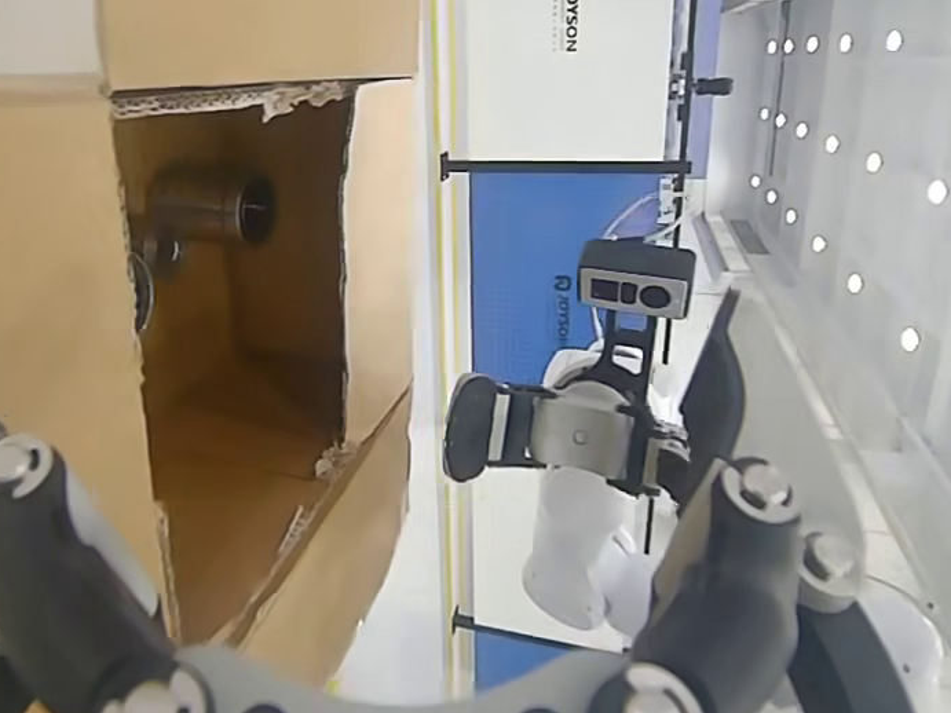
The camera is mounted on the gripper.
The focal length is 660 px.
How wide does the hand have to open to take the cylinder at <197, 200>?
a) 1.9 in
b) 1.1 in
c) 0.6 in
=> a
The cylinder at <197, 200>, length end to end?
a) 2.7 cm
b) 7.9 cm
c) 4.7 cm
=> b
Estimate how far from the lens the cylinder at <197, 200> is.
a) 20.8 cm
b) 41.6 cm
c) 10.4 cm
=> b
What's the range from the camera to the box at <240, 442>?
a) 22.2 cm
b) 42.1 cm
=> b
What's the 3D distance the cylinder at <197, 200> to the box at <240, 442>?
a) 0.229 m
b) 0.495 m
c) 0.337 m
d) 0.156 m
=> d
